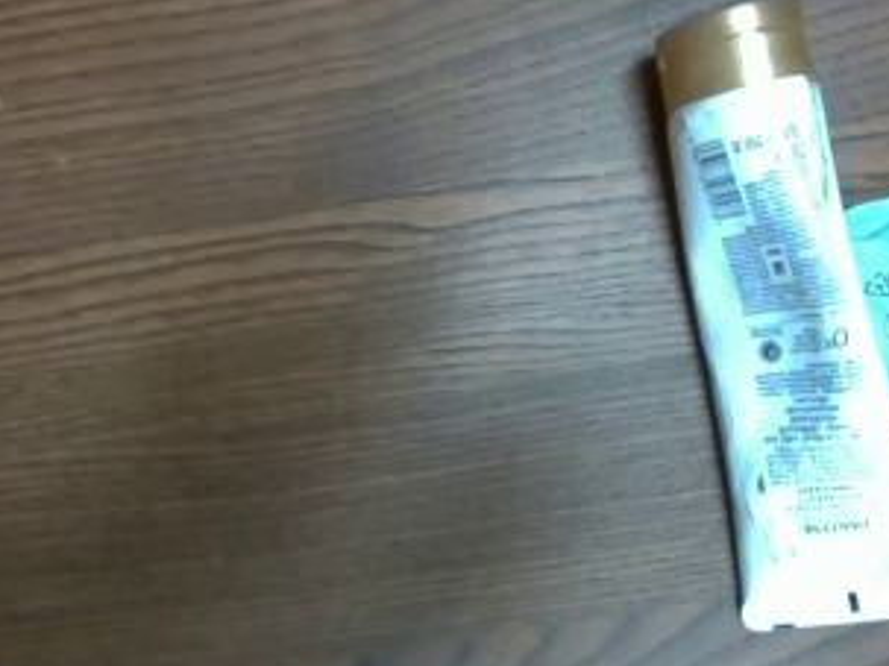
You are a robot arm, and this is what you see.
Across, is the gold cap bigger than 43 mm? no
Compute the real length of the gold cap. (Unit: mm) about 46 mm
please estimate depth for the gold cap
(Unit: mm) about 295 mm
